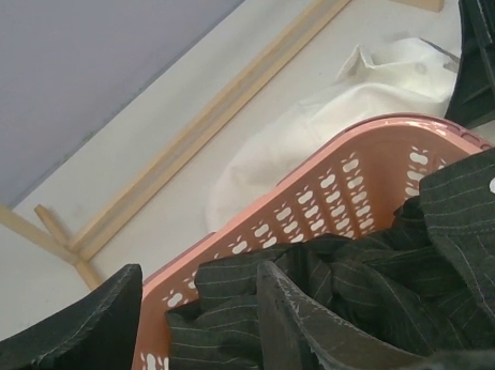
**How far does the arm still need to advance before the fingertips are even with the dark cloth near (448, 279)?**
76 millimeters

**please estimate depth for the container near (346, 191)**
356 millimeters

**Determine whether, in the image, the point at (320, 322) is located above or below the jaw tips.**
below

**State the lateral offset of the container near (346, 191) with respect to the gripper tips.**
116 millimeters right

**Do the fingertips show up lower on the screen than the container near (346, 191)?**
yes

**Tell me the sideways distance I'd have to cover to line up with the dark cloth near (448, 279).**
172 millimeters right

